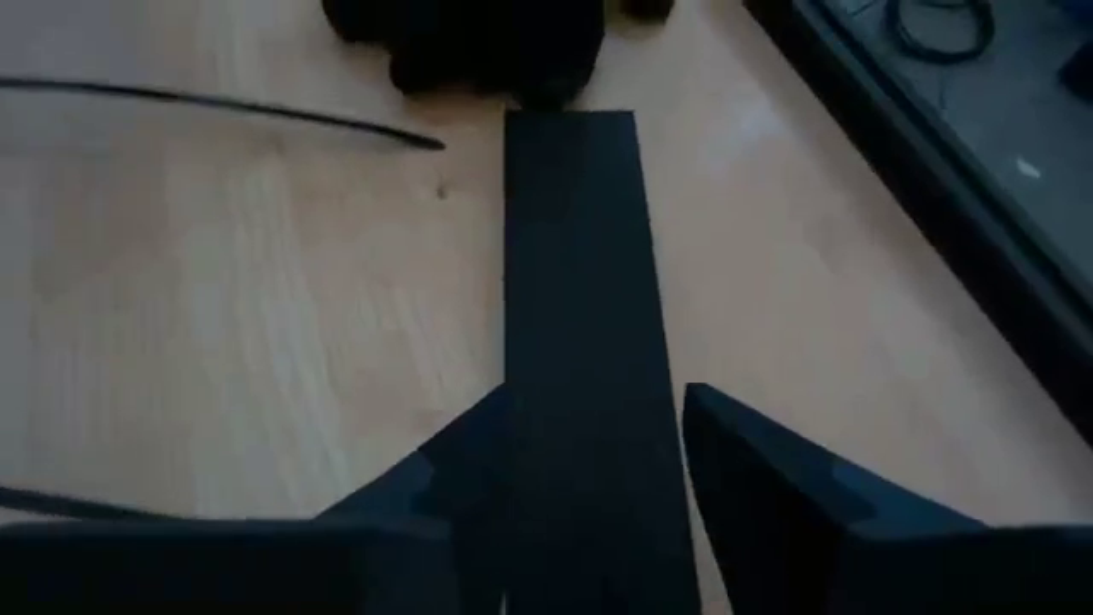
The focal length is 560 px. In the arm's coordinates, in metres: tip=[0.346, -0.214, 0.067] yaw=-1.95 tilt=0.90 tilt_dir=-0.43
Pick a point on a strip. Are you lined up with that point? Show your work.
Strip: at (572, 257)
Going straight down, the gripper lands at: (576, 476)
Gap right in the image ≈ 0.000 m
Gap up in the image ≈ 0.074 m
Image right, in the arm's axes = (cos(yaw), sin(yaw)) = (cos(-1.95), sin(-1.95)) = (-0.370, -0.929)
Image up, in the arm's axes = (-sin(yaw), cos(yaw)) = (0.929, -0.370)
Move = gap right * image right + gap up * image up = 0.000 * (-0.370, -0.929) + 0.074 * (0.929, -0.370) = (0.069, -0.027) m
New position = tip + move = (0.346, -0.214) + (0.069, -0.027) = (0.415, -0.241) m
Length of the move = sqrt(0.069^2 + (-0.027)^2) = 0.074 m
Lined up (within 0.02 m)? 0.074 >= 0.02, so no
